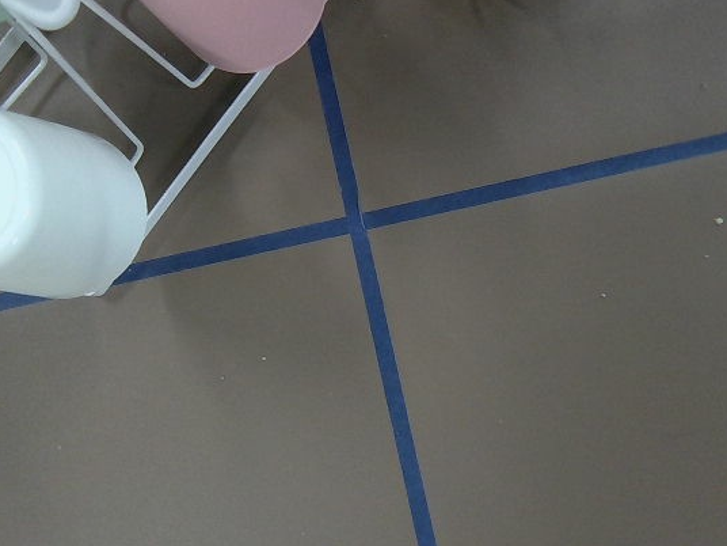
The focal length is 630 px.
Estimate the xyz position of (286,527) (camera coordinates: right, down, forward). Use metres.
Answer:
(-0.043, 0.143, 0.352)

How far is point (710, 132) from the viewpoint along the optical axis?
359 mm

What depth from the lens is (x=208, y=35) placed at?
0.266m

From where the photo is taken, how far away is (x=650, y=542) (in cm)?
35.1

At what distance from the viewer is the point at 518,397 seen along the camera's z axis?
35.4 centimetres

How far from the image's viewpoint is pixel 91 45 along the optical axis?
36.2cm

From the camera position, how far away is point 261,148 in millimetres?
360

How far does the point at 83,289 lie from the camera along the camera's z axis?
260mm

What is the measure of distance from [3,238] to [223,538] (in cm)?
22.6

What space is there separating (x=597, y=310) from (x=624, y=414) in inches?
2.35

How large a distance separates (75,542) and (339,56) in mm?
316

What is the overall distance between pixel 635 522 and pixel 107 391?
0.304m

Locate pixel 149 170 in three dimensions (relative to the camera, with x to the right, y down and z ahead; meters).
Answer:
(-0.122, -0.059, 0.359)

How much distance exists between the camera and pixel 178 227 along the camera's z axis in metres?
0.359

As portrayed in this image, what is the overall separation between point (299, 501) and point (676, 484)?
0.686 ft

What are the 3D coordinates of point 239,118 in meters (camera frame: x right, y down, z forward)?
(-0.071, -0.088, 0.361)

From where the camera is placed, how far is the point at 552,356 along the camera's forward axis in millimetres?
355

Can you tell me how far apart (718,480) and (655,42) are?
24.6cm
